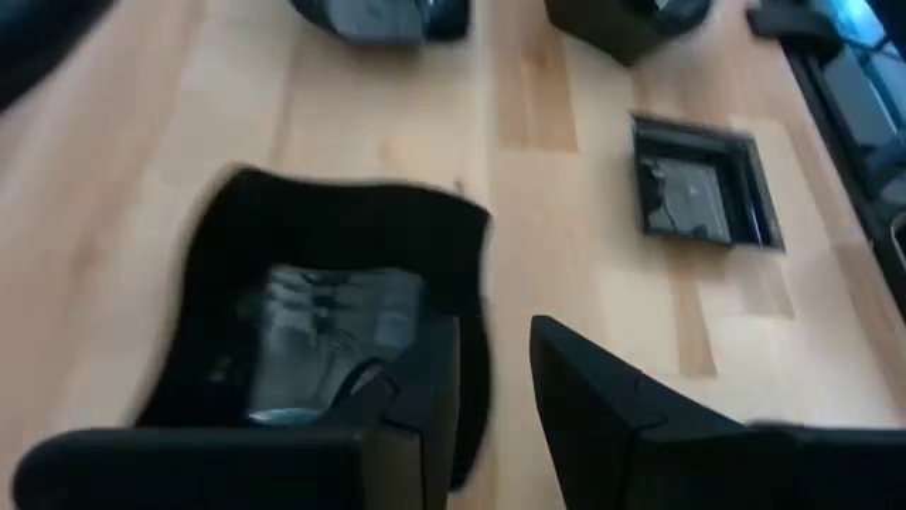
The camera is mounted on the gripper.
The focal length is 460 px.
Operator: Operator check: the wavy square plate at [333, 305] left or right of TCP?
Robot: left
Operator: What is the forward (approach-axis) distance from the jaw tips to the wavy square plate at [333, 305]?
Robot: 4.8 cm
Operator: The small square plate at [701, 197]: lateral and vertical shift needed to align the TCP?
Robot: right by 9.9 cm / up by 1.2 cm
Operator: Give the along-axis distance from the fingertip plane to the small square plate at [701, 197].
Robot: 10.5 cm
